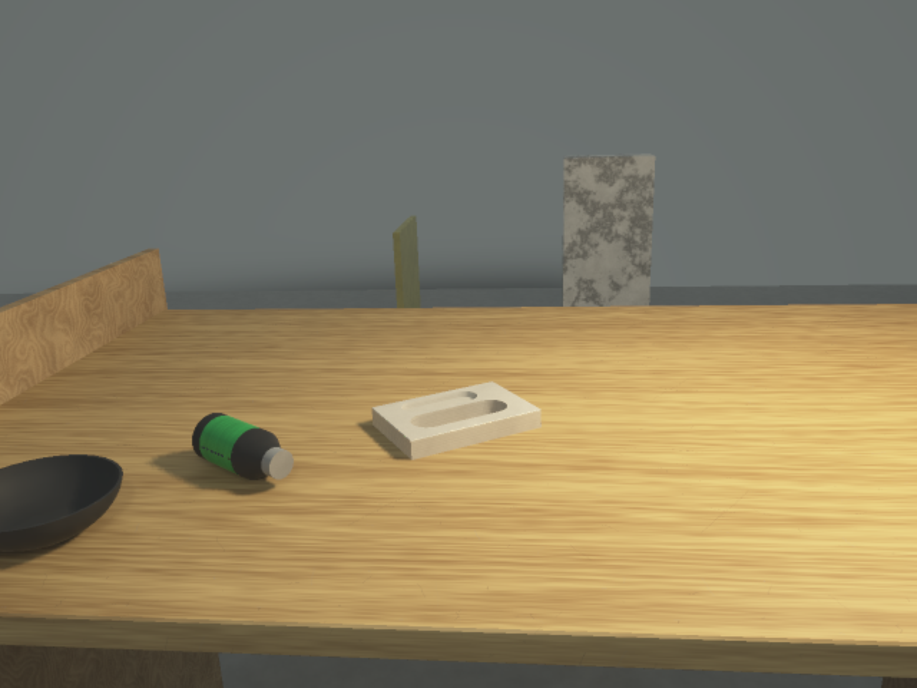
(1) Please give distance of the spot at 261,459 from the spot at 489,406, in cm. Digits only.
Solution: 29.0
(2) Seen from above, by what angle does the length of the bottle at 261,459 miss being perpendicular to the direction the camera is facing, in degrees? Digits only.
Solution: 40
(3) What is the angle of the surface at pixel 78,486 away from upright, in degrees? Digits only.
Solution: 47
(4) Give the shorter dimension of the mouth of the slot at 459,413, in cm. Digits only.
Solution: 4.1
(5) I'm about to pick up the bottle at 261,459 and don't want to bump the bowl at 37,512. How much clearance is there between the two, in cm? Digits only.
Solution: 8.7
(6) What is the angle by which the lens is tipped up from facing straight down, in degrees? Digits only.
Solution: 73
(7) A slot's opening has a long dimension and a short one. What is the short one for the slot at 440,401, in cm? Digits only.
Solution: 3.3
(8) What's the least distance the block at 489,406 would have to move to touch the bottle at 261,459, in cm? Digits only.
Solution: 12.5
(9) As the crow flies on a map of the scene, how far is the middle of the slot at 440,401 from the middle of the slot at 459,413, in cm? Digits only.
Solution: 4.6
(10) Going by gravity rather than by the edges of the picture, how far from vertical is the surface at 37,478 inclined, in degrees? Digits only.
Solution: 34
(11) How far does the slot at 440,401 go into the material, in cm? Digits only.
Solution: 0.8
